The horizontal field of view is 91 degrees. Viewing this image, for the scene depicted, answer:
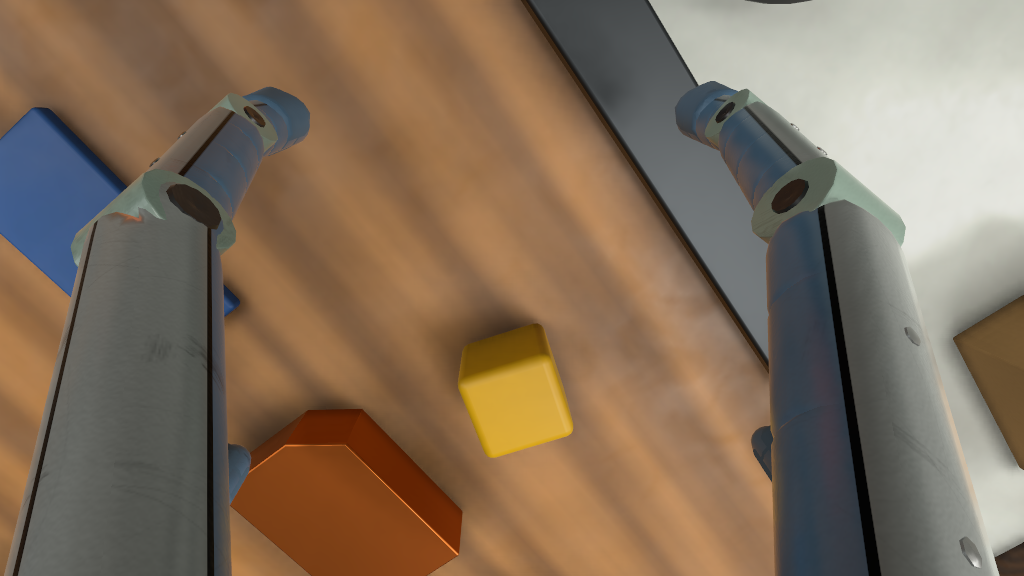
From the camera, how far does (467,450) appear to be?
0.24 meters

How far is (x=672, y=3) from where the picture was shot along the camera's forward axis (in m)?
0.95

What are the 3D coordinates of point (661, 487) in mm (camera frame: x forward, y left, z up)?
(255, -75, -100)

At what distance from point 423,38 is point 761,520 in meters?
0.28

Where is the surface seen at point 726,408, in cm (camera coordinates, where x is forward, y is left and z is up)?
(24.2, -10.3, -5.8)

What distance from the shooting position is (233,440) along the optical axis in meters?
0.24

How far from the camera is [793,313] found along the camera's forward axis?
57 mm

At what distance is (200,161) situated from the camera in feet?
0.26

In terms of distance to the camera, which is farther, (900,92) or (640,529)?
(900,92)

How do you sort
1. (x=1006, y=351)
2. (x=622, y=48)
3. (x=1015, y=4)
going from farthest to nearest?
(x=1006, y=351), (x=1015, y=4), (x=622, y=48)

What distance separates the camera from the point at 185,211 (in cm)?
6.6

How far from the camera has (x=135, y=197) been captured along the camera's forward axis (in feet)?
0.21

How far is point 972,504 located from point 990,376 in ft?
5.00

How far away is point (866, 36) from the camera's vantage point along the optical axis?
0.98 m

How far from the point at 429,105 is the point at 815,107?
1083 millimetres

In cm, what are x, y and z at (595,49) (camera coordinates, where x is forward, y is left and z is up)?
(18.2, -3.0, 8.6)

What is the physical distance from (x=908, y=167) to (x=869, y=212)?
128.9cm

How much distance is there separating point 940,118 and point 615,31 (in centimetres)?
122.2

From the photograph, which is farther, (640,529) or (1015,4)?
(1015,4)

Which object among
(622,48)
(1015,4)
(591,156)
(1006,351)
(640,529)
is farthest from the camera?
(1006,351)

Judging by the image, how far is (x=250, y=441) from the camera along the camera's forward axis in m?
0.24

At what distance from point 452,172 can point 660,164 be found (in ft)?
0.27

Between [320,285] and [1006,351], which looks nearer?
[320,285]
